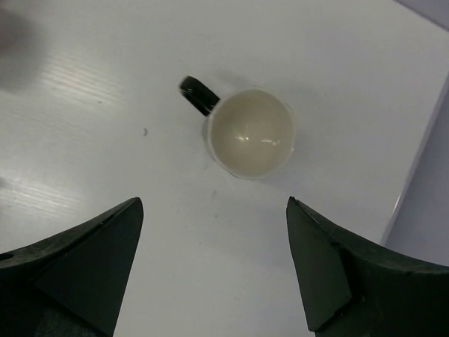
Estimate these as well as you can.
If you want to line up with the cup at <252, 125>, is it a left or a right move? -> right
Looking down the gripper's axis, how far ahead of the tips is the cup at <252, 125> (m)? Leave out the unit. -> 0.128
